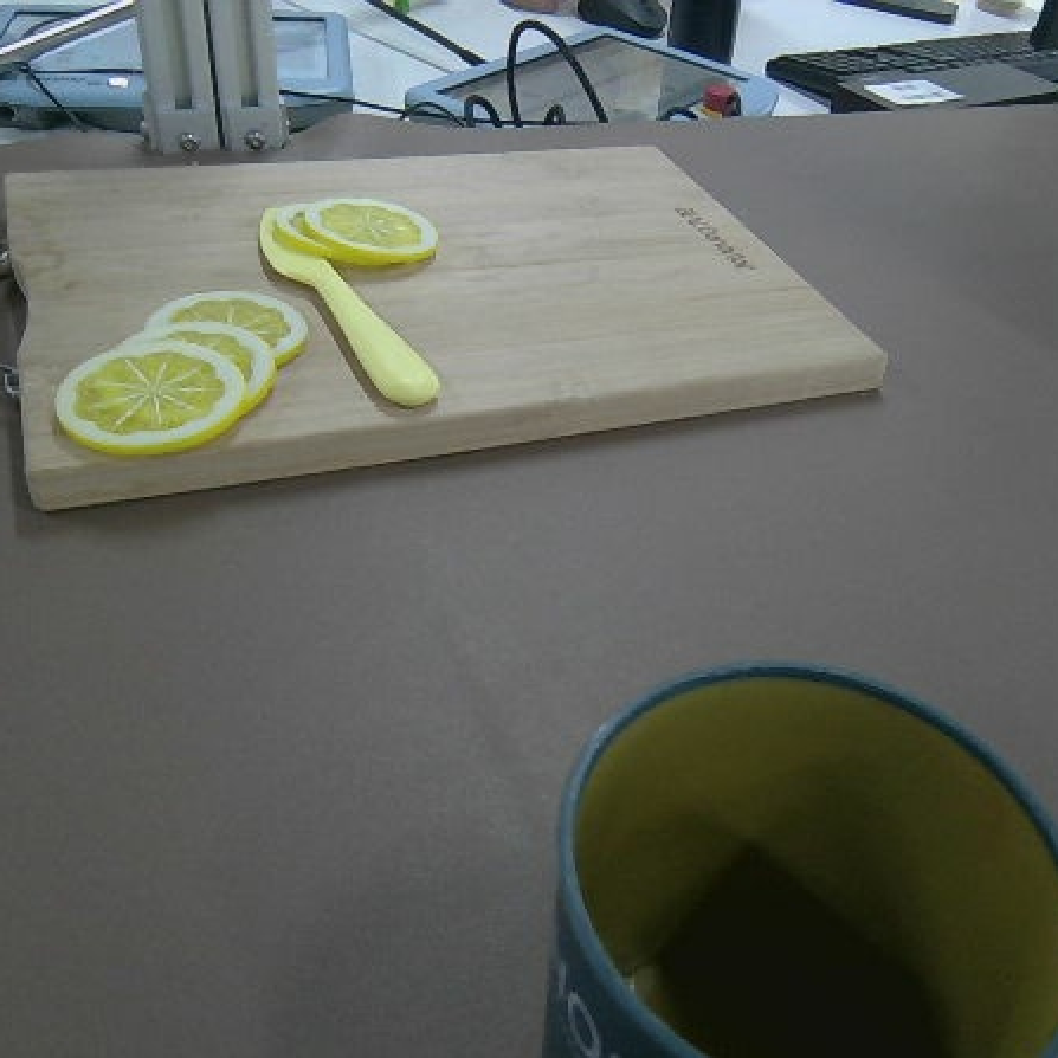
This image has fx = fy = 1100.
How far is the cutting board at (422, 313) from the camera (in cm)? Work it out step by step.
Real span ≈ 32.1 cm
Edges: (22, 342), (809, 286)
Span in pixels = √((809 - 22)² + (342 - 286)²) = 789 px
Depth = focal length · real span / span in pixels = 1100 · 32.1 / 789 = 44.8 cm
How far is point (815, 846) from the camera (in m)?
0.222
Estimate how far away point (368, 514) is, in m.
0.370
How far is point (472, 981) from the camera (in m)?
0.249
